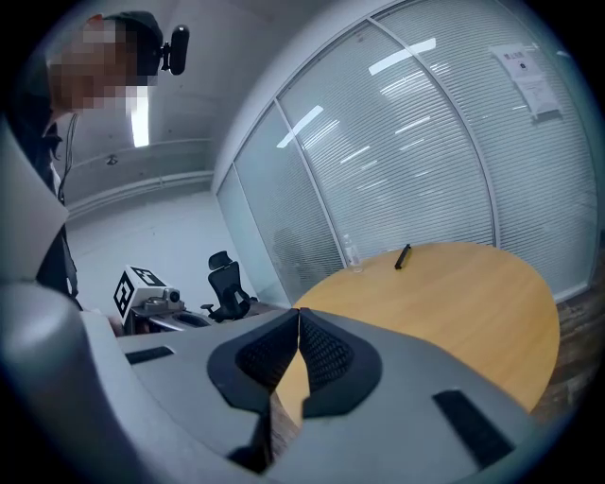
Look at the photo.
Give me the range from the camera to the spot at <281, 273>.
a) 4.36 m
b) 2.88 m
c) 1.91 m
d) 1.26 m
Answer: c
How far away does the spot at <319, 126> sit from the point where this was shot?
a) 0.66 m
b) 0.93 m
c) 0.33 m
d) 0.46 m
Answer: b
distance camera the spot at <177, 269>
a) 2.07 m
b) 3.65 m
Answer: a
